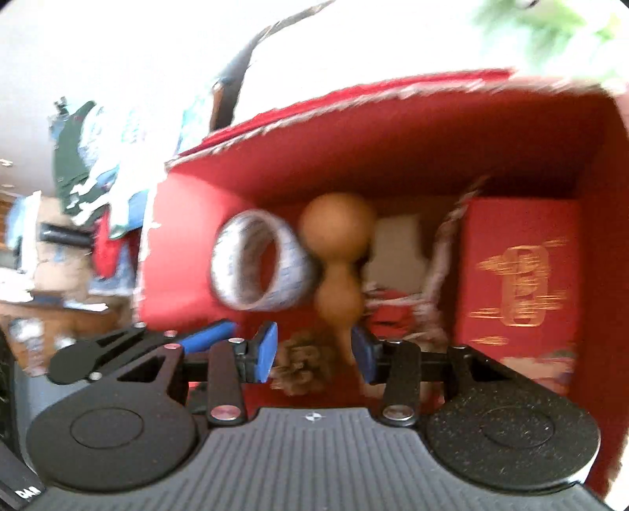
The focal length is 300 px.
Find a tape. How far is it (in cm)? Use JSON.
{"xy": [245, 236], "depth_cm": 27.9}
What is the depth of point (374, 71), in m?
0.28
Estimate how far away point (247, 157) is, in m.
0.19
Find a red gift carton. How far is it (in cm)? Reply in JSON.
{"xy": [518, 298], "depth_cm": 14.2}
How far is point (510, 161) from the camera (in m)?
0.14
